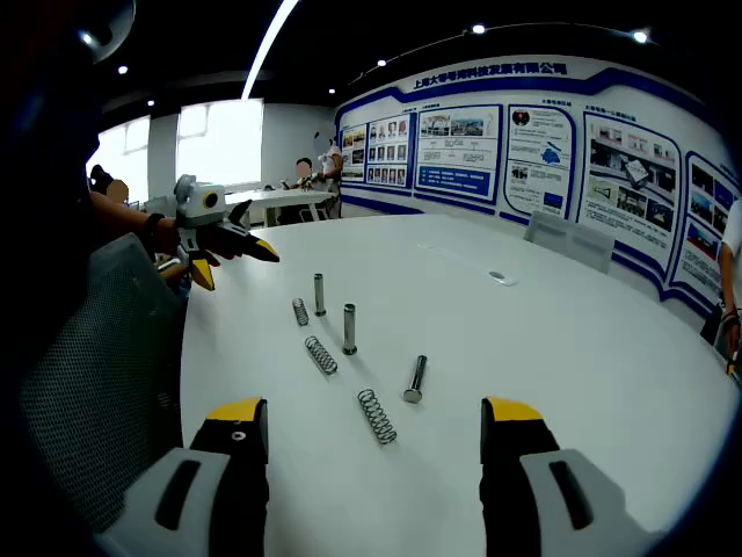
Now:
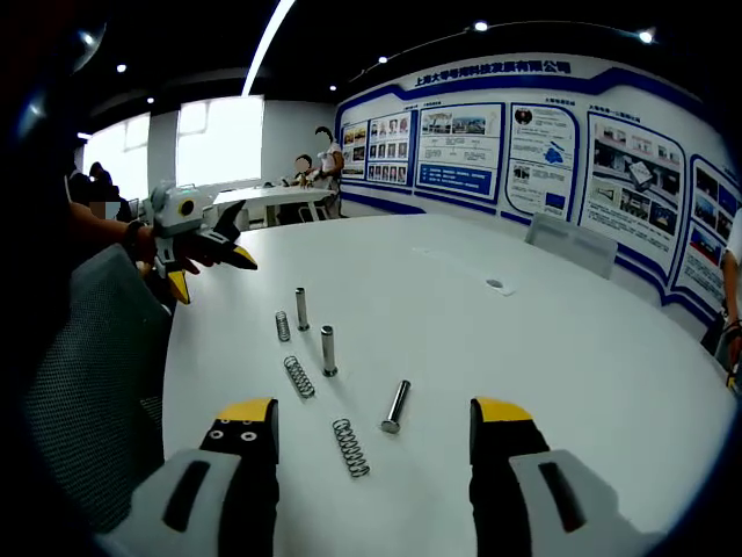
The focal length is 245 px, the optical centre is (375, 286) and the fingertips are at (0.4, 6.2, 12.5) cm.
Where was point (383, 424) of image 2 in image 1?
[405, 393]
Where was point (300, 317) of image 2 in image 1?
[318, 302]
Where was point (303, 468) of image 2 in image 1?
[323, 443]
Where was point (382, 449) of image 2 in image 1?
[404, 418]
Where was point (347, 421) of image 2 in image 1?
[371, 391]
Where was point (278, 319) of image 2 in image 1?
[296, 305]
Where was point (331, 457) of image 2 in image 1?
[355, 428]
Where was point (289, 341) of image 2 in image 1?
[307, 325]
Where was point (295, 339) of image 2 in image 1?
[313, 323]
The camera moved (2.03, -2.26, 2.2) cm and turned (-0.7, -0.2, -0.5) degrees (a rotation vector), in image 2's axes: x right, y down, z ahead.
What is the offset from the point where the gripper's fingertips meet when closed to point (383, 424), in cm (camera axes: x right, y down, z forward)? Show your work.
In image 1: (405, 393)
Lens distortion: too large to triangulate
Depth by eye ~ 18.5 cm
Right of the camera ~ 0.6 cm
Down from the camera ~ 11.7 cm
Offset = (right, down, depth) - fingertips = (0.6, 11.7, 18.5) - (0.4, 6.2, 12.5) = (0.2, 5.5, 6.0) cm
Between the fingers? no
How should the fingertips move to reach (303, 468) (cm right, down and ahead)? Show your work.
In image 1: (323, 443)
Lens distortion: too large to triangulate
Depth by eye ~ 14.8 cm
Right of the camera ~ -5.7 cm
Down from the camera ~ 14.4 cm
Offset = (right, down, depth) - fingertips = (-5.7, 14.4, 14.8) - (0.4, 6.2, 12.5) = (-6.1, 8.2, 2.3) cm
Between the fingers? no
